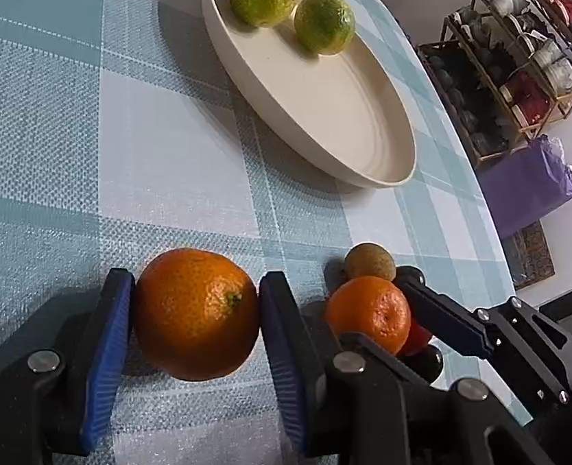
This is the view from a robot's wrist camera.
Question: Distance between the spot at pixel (195, 113) and the spot at pixel (486, 433) please
Measure in centimetres.
Answer: 20.3 centimeters

Question: hey which is further back, the spot at pixel (295, 39) or the spot at pixel (3, 7)
Answer: The spot at pixel (295, 39)

Question: If I'm looking through this camera, how far away is the spot at pixel (195, 113), in centimetres?
Answer: 21.9 centimeters

Question: Estimate depth: the spot at pixel (105, 105). Measure in centimetres.
Answer: 17.7 centimeters

Question: how far away is the spot at pixel (197, 101) from the camera in this shot
Measure in centimetres.
Answer: 22.4 centimeters

Question: Identify the one closer to the camera: the spot at pixel (486, 433) or the spot at pixel (531, 219).
Answer: The spot at pixel (486, 433)

